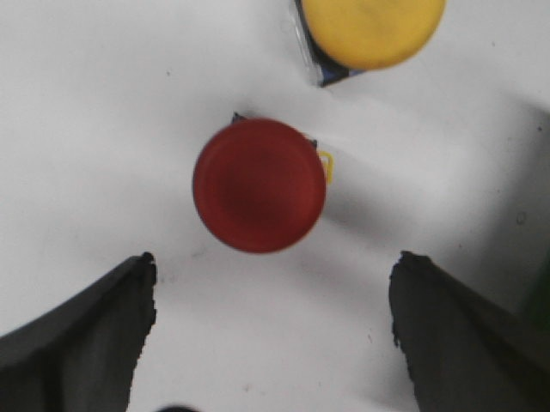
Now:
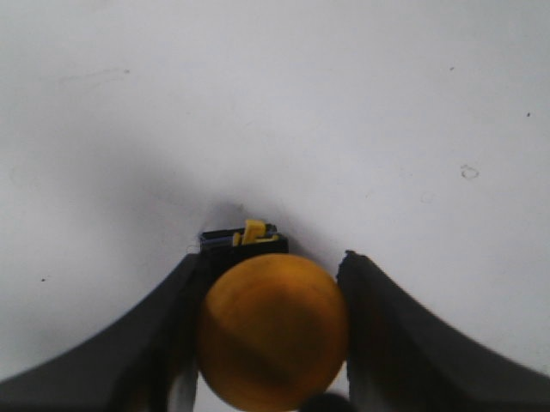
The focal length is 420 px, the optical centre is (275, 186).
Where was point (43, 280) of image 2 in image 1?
[169, 76]
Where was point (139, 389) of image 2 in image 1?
on the gripper
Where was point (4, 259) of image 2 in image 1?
[136, 62]
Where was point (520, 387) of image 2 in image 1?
on the gripper
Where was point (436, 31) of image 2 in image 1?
out of view
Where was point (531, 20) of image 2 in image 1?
out of view
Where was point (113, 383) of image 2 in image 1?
on the gripper
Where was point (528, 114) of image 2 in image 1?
out of view
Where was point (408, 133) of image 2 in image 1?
out of view
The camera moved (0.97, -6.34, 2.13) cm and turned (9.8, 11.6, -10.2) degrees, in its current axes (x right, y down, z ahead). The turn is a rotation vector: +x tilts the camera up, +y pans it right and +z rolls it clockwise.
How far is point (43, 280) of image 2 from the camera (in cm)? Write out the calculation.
Same point in image 1: (169, 76)
Lens distortion: small
With the camera's turn undone = (169, 76) rotated by (-9.8, -11.6, 10.2) degrees = (94, 120)
Disparity in y = 120 - 280 = -160 px
Pixels from centre = 120 - 186 = -66 px
Depth = (focal length * move down - pixels from centre * move ahead) / disparity = (420 * (-6.34) - (-66) * 2.13) / (-160) = (-2662.8 - (-140.58)) / (-160) = -2522.22 / (-160) = 15.8 cm
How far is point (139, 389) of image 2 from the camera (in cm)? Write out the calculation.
Same point in image 1: it moves with the camera, so can't triangulate
Estimated depth ~ 6.8 cm
